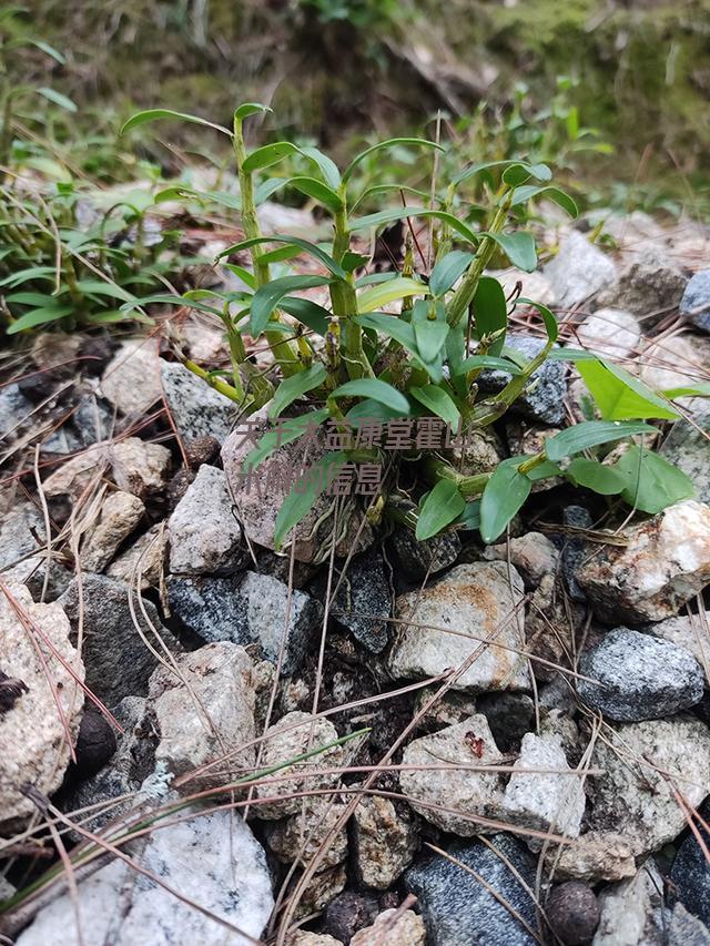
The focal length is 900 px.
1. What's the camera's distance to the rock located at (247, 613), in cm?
Depth: 21.7 cm.
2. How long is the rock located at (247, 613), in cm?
It comes to about 3.6 cm.
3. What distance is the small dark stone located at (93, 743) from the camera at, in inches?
I'd say 7.6 in.
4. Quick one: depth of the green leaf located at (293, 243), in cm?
Somewhere near 19.0 cm.
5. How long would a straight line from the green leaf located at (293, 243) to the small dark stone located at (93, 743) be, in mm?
Close to 114 mm.
